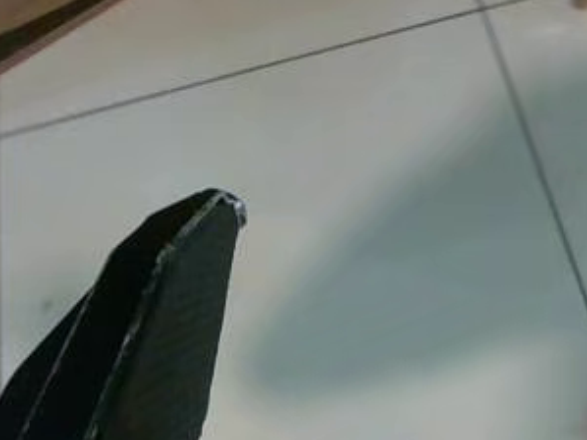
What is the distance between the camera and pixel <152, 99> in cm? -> The estimated depth of pixel <152, 99> from the camera is 94.1 cm.
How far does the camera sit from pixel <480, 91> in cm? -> Along the camera's viewing axis, pixel <480, 91> is 85.8 cm out.
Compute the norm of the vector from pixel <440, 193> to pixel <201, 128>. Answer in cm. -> The real-world distance between pixel <440, 193> and pixel <201, 128> is approximately 27.7 cm.
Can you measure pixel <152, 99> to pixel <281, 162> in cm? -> Between pixel <152, 99> and pixel <281, 162>, the distance is 17.5 cm.
